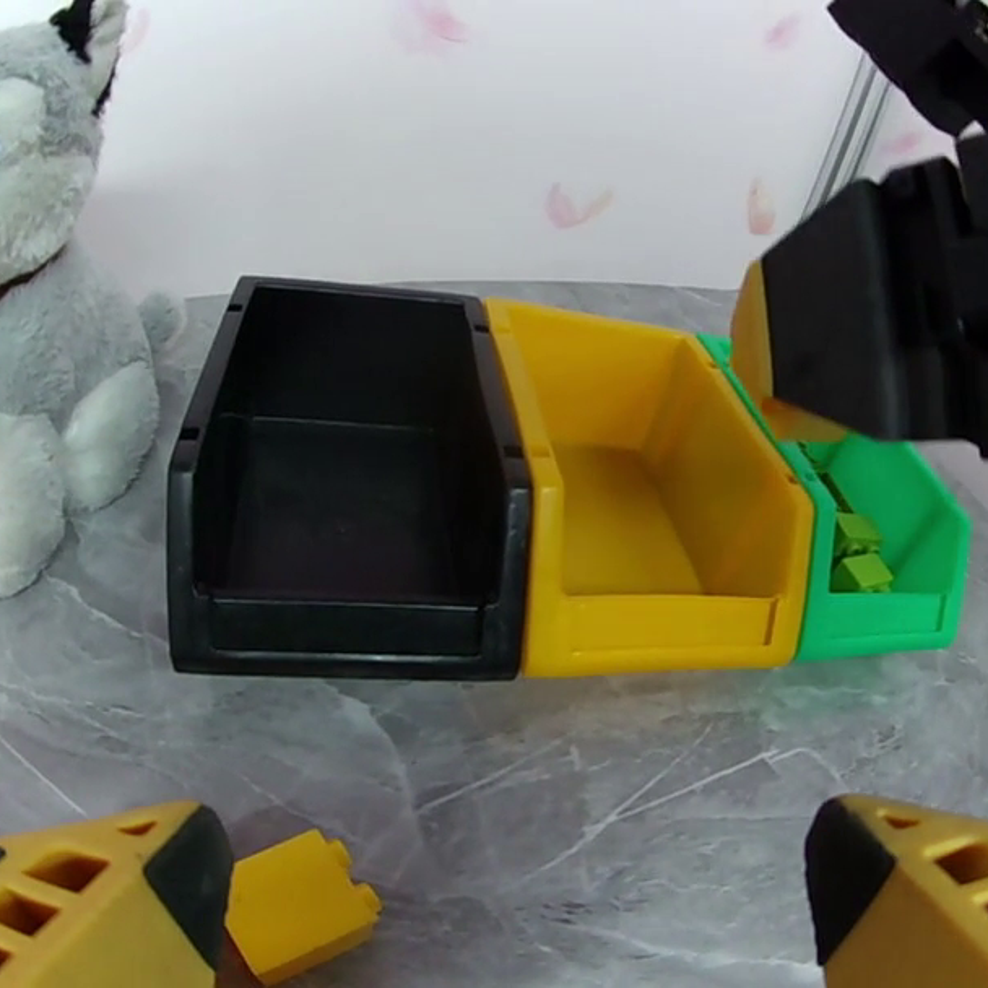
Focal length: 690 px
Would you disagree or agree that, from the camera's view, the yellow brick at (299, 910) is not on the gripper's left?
disagree
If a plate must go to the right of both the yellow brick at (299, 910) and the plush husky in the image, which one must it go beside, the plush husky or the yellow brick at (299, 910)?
the yellow brick
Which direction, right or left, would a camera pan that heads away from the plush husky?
right
